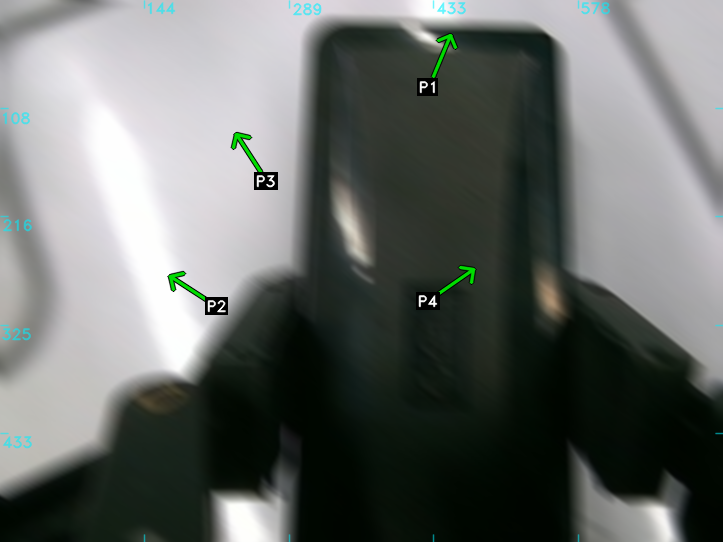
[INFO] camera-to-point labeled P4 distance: 78 millimetres.
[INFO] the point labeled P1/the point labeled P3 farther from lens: The point labeled P3.
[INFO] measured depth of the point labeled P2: 120 millimetres.
